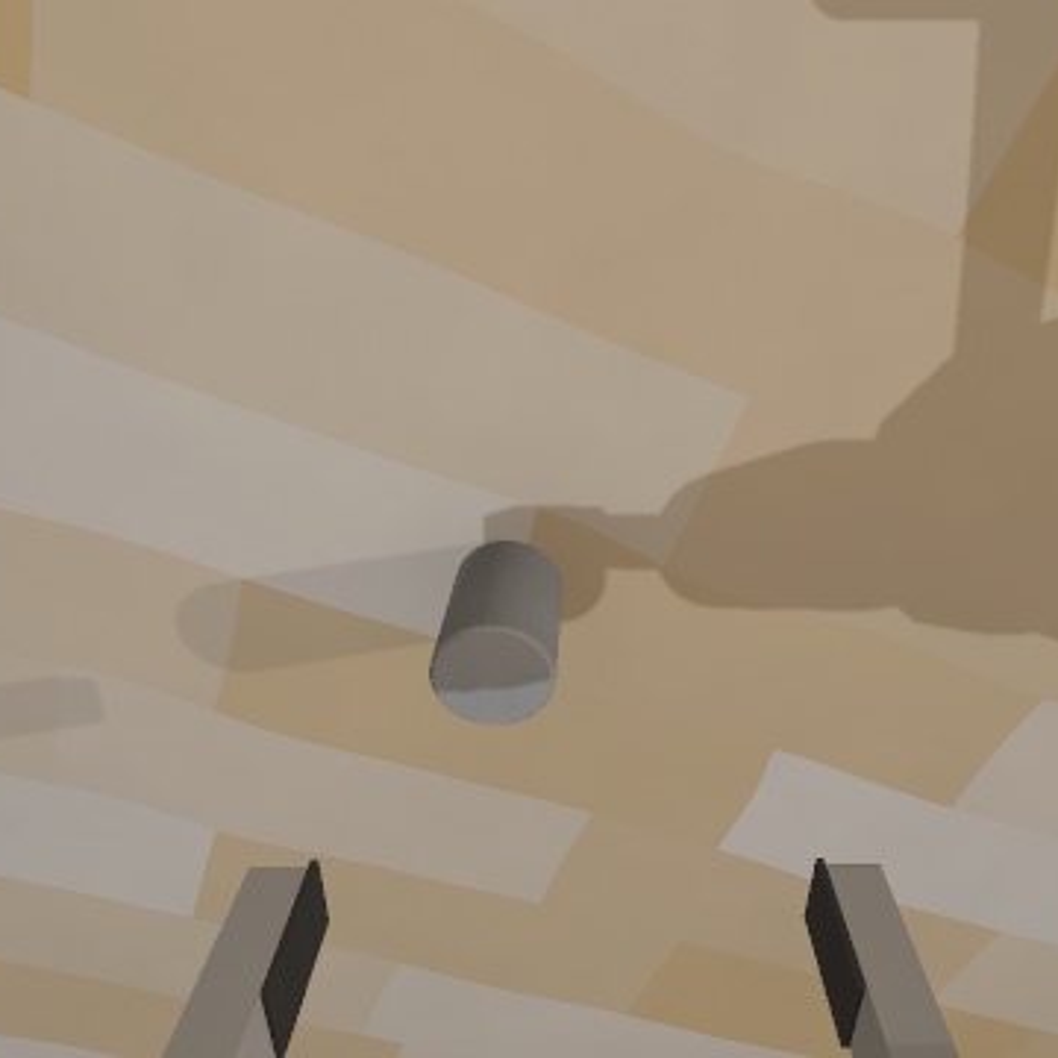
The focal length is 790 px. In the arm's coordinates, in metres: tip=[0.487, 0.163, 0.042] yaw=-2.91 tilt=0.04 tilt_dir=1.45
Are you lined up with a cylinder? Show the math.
Cylinder: at (501, 636)
Where the gripper would land: (580, 585)
Offset right in the image ≈ -0.016 m
Offset up in the image ≈ 0.011 m (measured in the arm's xy plane; from this camera angle, the point appears below the landing spot)
Image right, in the arm's axes = (cos(yaw), sin(yaw)) = (cos(-2.91), sin(-2.91)) = (-0.973, -0.230)
Image up, in the arm's axes = (-sin(yaw), cos(yaw)) = (0.230, -0.973)
Move = offset right × image right + offset up × image up = -0.016 × (-0.973, -0.230) + 0.011 × (0.230, -0.973) = (0.018, -0.007) m
Goal = tip + move = (0.487, 0.163) + (0.018, -0.007) = (0.505, 0.156) m
Distance to move = √(0.018² + (-0.007)²) = 0.019 m
Lined up (within 0.02 m)? 0.019 < 0.02, so yes
